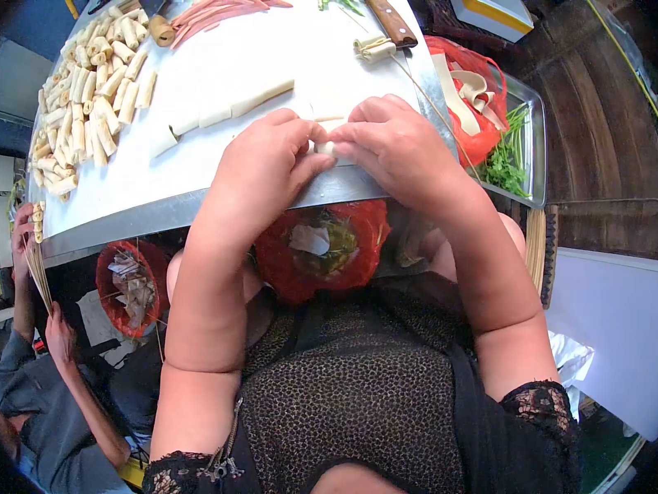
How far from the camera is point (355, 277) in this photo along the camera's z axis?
53.6 cm

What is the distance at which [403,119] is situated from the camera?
0.186 metres

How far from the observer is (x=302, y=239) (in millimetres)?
543

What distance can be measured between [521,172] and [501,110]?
16.2cm

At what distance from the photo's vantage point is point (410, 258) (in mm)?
688

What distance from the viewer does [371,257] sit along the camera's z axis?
52.2 centimetres

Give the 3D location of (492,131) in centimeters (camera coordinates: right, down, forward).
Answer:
(37.5, -26.0, 44.5)

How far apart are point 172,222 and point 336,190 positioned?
0.195 meters

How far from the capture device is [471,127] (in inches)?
16.46

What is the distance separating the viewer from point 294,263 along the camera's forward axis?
0.549m

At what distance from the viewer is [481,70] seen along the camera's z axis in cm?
41.8

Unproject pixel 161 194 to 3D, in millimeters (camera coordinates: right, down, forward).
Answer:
(-200, -61, 249)

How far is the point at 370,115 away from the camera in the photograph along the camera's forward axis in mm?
202

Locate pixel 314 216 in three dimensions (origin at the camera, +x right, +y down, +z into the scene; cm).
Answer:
(-3.2, -6.8, 55.9)
